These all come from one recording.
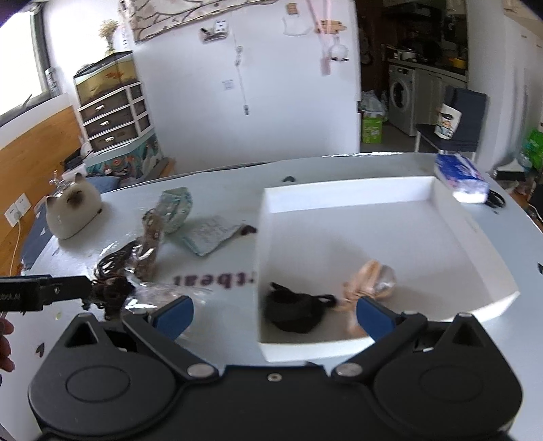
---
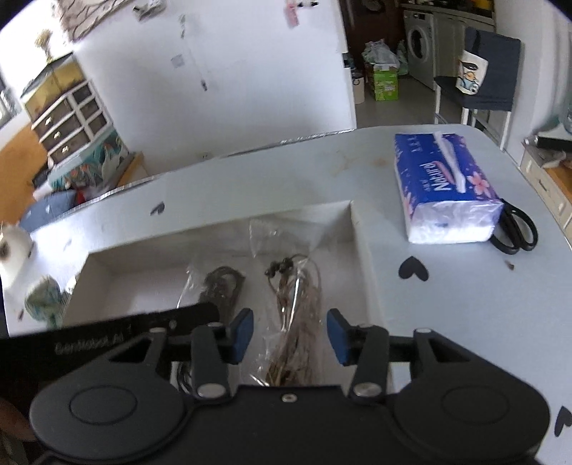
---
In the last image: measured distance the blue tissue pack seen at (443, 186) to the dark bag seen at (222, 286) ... 21.2 cm.
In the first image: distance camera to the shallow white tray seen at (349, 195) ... 41.9 cm.
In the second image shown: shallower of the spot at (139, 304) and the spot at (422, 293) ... The spot at (422, 293).
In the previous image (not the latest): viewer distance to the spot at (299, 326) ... 25.5 cm.
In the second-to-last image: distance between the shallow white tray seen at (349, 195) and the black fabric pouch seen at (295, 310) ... 24.7 cm.
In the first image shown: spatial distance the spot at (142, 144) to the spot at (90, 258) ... 90.9 cm.
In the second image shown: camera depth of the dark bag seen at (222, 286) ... 23.5 cm.
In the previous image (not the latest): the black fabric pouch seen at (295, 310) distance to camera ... 25.3 cm.
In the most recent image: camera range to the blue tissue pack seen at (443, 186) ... 18.9 cm.
